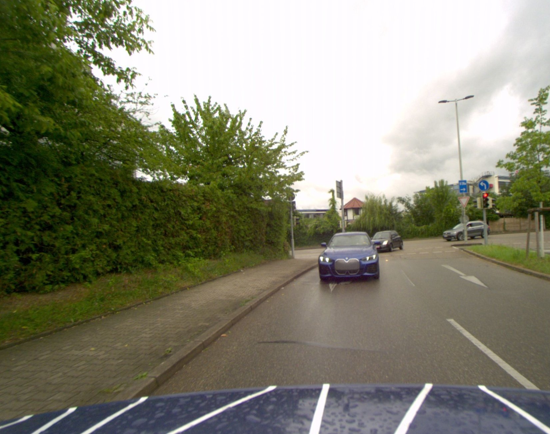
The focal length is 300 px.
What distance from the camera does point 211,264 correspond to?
1125 centimetres

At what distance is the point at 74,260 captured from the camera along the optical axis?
6.42m

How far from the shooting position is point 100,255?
7.02 m

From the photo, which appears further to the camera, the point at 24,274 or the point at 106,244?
the point at 106,244

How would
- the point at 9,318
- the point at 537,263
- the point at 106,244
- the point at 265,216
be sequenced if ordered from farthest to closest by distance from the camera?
the point at 265,216
the point at 537,263
the point at 106,244
the point at 9,318

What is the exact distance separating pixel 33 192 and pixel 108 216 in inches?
58.8

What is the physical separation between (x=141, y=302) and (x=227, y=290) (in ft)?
7.07

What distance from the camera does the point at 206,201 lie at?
36.8ft

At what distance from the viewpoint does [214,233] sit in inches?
447

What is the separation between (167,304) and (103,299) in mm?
1218

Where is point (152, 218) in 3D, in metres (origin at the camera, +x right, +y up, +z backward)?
(-3.09, -0.08, -8.68)

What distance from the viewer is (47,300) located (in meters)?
6.09

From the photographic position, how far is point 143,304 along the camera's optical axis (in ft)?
23.0

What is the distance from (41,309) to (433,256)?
14.7 metres

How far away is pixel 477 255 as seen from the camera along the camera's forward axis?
42.4ft

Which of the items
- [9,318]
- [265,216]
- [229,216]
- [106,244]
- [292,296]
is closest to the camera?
[9,318]

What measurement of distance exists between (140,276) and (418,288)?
6.90m

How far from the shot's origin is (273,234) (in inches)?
662

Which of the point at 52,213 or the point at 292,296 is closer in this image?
the point at 52,213

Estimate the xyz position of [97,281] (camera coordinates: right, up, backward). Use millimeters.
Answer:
(-3770, -1438, -7387)

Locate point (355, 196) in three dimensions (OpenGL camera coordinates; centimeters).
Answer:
(1525, 369, -5440)

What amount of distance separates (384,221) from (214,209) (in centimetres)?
3680

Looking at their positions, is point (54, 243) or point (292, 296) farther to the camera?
point (292, 296)
